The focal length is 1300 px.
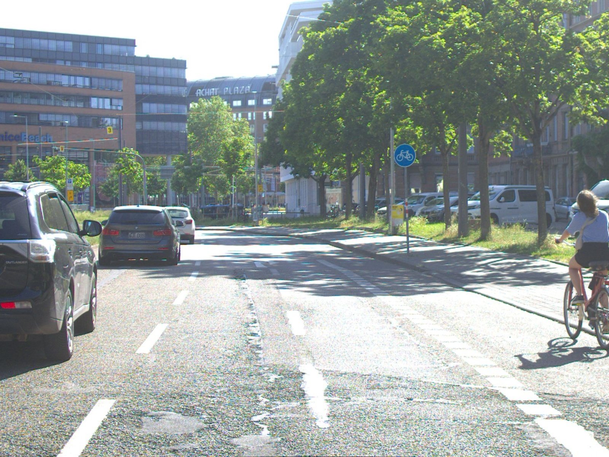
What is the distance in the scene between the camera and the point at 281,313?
56.9ft

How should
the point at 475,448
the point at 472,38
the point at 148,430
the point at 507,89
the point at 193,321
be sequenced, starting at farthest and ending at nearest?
1. the point at 507,89
2. the point at 472,38
3. the point at 193,321
4. the point at 148,430
5. the point at 475,448

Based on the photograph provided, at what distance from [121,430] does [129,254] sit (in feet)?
66.6

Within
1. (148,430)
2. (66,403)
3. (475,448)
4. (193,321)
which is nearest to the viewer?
(475,448)

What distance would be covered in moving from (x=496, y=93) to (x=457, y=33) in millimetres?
5321

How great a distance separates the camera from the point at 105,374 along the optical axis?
37.6ft

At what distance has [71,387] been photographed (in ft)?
35.3

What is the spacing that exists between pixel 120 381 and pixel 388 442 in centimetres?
330

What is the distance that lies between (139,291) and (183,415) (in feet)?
39.0

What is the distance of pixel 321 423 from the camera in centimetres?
918

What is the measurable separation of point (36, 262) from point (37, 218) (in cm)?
44

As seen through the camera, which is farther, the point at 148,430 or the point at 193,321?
the point at 193,321

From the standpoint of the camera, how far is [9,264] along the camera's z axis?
35.5 ft

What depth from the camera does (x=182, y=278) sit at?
24370 mm

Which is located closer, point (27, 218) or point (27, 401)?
point (27, 401)

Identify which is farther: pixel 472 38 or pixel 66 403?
pixel 472 38

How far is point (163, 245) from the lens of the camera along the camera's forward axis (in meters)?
29.1

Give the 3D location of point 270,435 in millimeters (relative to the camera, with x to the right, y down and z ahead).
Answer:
(-231, 1382, 8757)

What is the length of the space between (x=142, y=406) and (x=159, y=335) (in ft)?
16.1

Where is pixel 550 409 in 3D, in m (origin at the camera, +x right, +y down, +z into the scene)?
(1.87, 1.37, 9.92)

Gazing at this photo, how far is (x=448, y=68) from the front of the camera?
3498 cm

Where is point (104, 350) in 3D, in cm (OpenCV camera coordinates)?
(-202, 123, 1324)

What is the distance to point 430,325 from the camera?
638 inches
